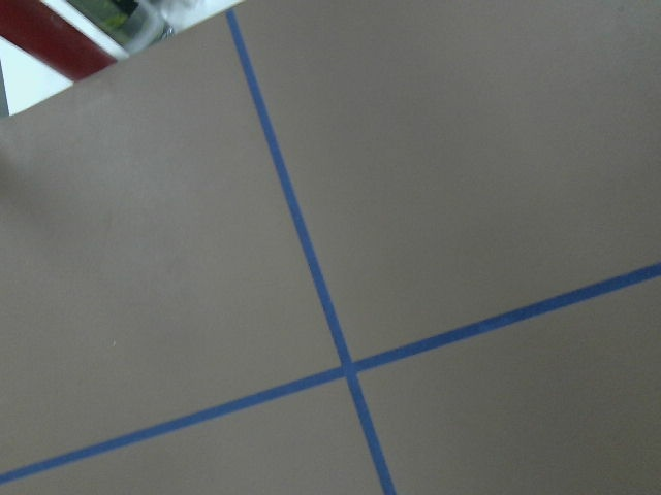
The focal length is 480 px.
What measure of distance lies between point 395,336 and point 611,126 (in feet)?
0.82

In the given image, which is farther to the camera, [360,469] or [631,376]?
[360,469]

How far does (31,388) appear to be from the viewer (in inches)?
19.24

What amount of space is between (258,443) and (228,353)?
0.08 metres

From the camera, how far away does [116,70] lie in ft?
1.74

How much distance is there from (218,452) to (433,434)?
0.19 meters

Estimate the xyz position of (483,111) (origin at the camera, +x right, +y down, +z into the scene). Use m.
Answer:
(0.135, -0.122, 0.423)

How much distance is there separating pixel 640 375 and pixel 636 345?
0.87 inches

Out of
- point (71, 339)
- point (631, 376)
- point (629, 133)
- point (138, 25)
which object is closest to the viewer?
point (631, 376)

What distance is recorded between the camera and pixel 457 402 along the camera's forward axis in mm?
388

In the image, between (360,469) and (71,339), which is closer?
(360,469)

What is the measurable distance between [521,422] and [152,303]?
347mm

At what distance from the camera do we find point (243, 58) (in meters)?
0.49

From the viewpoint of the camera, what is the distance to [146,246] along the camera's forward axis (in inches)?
19.05

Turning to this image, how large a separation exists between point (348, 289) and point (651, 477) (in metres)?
0.27

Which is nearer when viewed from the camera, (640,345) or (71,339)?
(640,345)

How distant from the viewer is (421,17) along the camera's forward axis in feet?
1.49

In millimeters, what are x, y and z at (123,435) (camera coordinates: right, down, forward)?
(-197, 176, 455)

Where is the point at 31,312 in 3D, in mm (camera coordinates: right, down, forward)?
(-315, 66, 504)

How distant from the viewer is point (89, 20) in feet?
1.79

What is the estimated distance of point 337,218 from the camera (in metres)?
0.44

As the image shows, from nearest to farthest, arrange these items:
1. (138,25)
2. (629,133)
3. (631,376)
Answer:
(631,376) → (629,133) → (138,25)

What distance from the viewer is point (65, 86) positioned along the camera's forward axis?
0.62m
